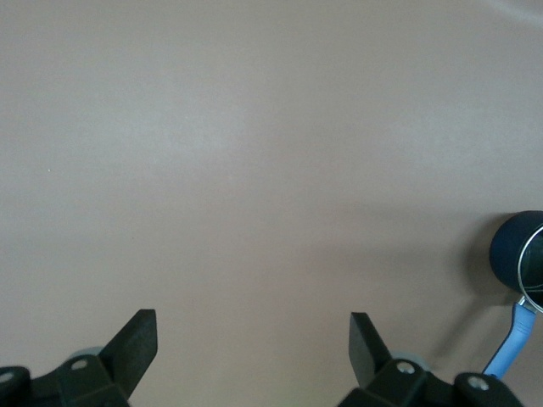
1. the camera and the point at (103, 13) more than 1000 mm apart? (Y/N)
N.
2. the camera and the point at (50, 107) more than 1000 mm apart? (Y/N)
N.
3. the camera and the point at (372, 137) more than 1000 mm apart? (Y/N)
N.
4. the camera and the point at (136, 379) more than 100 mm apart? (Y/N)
Y.
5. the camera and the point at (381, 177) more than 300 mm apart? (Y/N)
Y.
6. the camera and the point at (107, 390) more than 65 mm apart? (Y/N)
Y.
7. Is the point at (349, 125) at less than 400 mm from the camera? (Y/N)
N.
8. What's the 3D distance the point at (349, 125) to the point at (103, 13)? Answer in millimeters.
About 494 mm.
